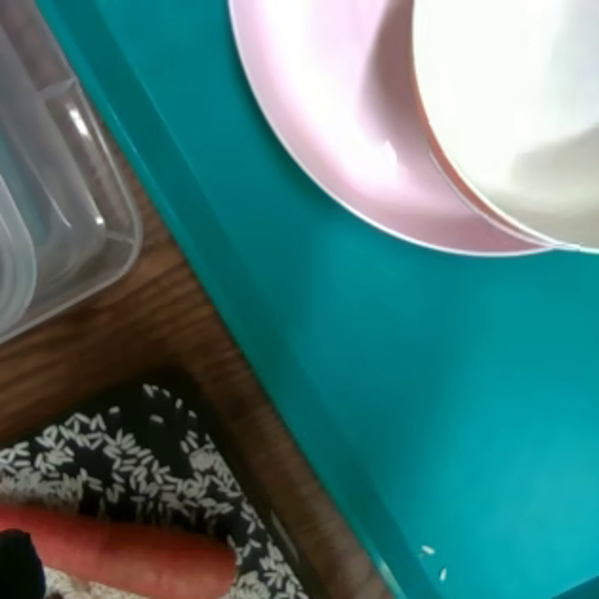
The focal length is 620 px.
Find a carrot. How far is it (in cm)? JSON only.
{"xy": [79, 546], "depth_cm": 24.5}
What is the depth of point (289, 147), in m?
0.217
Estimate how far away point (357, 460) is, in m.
0.266
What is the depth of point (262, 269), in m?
0.245
